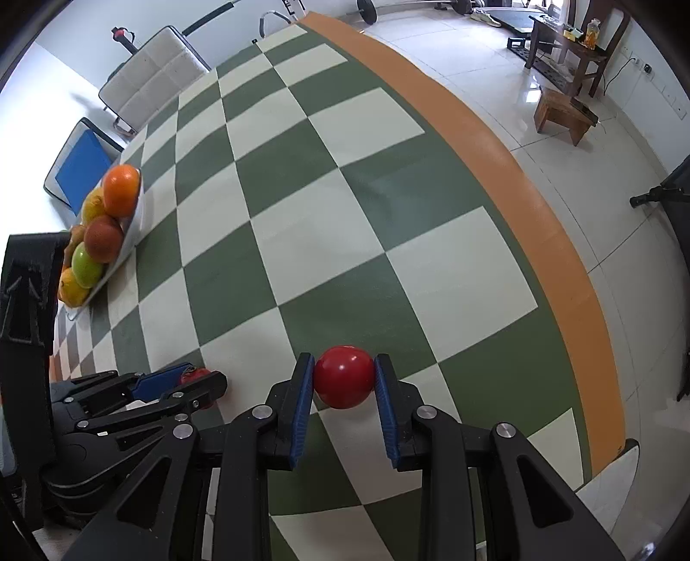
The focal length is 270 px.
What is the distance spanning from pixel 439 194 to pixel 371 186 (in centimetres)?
4.8

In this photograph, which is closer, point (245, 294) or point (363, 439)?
point (363, 439)

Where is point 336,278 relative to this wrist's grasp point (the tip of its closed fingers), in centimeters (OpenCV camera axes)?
(-0.5, -4.5, 4.0)

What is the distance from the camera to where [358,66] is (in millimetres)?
205

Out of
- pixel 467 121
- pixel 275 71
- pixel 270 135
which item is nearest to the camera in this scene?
pixel 467 121

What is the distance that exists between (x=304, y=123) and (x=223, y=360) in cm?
21.2

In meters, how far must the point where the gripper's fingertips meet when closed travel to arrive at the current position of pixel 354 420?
0.048

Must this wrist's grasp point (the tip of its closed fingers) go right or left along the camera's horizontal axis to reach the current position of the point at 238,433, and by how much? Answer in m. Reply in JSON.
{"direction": "left", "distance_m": 0.032}

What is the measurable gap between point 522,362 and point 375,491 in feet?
0.407

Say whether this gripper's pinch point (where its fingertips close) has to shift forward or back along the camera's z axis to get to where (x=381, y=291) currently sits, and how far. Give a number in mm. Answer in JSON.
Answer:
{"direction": "forward", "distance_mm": 32}

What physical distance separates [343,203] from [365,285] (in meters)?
0.061

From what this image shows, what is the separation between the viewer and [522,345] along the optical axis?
0.435 feet

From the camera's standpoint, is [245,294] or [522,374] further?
[245,294]

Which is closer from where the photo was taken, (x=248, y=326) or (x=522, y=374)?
(x=522, y=374)

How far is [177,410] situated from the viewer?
0.112 meters

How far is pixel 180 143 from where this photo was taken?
25.6 centimetres

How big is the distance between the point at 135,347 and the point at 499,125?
1.422 meters

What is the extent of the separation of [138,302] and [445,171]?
1.021 feet

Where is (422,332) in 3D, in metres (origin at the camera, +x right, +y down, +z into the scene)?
(0.047, 0.023, 0.150)

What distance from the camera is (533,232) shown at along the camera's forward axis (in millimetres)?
140

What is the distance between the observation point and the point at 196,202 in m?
0.220

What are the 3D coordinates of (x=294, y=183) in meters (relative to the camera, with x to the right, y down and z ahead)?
(-0.037, -0.085, 0.192)

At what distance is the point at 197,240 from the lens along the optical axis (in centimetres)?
21.0

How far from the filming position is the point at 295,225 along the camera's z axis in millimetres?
184

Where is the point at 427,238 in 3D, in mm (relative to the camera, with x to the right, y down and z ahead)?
(53, -34, 159)

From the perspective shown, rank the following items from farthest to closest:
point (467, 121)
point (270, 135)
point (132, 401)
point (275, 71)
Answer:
1. point (275, 71)
2. point (270, 135)
3. point (467, 121)
4. point (132, 401)

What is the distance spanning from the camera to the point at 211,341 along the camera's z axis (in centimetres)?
18.7
